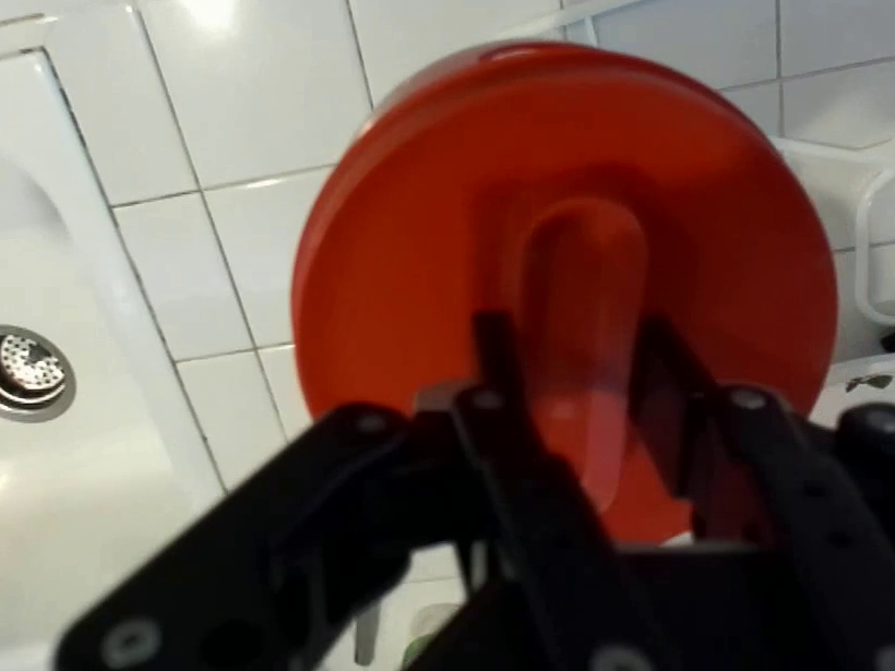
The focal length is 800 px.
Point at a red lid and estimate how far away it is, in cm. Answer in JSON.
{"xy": [560, 192], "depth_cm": 15.0}
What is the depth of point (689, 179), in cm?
15.2
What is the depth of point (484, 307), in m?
0.16
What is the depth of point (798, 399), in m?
0.17
